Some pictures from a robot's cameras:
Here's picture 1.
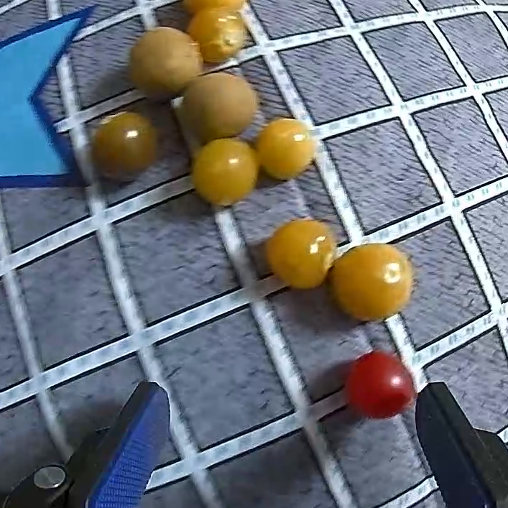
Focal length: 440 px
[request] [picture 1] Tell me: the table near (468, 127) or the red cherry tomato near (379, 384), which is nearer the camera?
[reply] The red cherry tomato.
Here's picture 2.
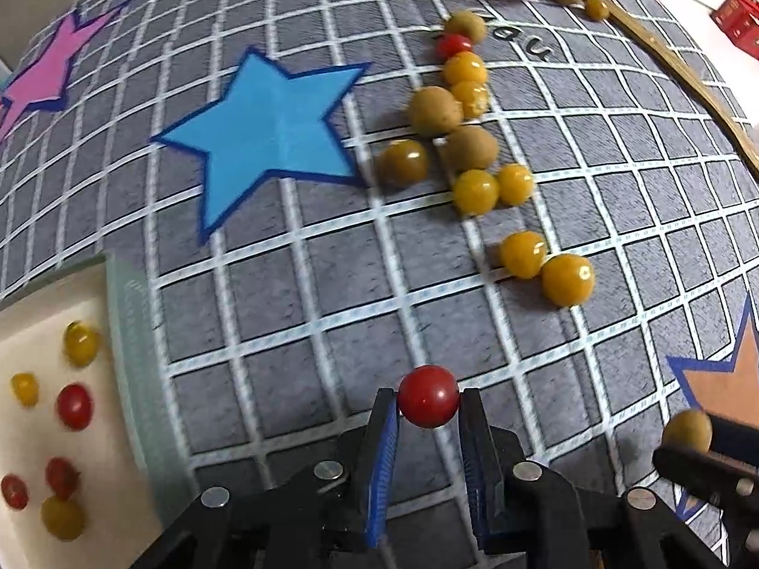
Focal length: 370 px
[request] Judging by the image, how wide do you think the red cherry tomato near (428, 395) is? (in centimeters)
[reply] Around 1.9 centimetres.
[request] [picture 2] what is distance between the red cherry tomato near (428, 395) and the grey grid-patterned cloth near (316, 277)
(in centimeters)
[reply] Around 7.6 centimetres.
